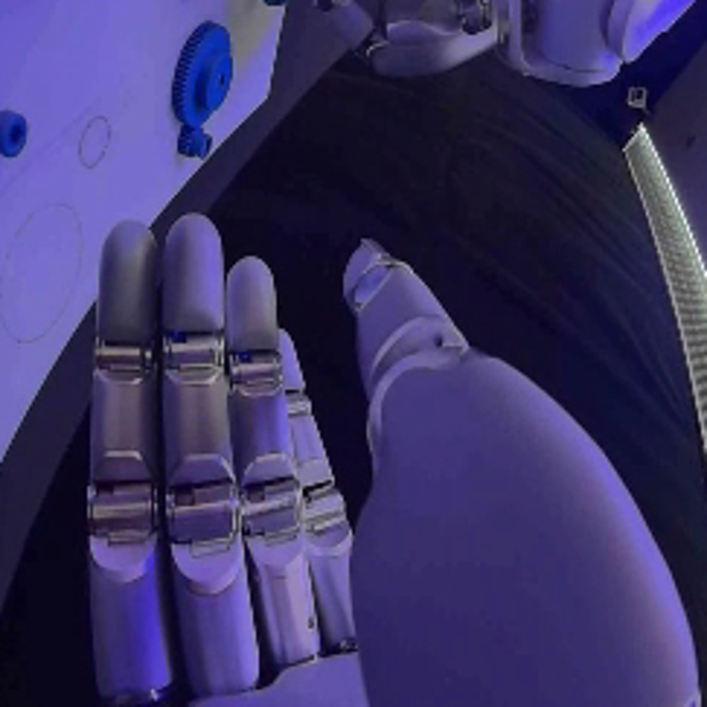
Question: Pixel (705, 245) is how far from the camera?
Answer: 1.49 m

Question: Next: pixel (699, 123) or pixel (53, 213), which is closer to the camera?
Answer: pixel (53, 213)

Question: Estimate the distance from the camera to pixel (702, 210).
Answer: 1.57 m

Question: Check which of pixel (696, 228) and pixel (647, 181) is farther from the camera.
Answer: pixel (647, 181)

Question: How far apart are pixel (705, 245) and pixel (248, 62) in real space, point to point?
Answer: 2.23 m

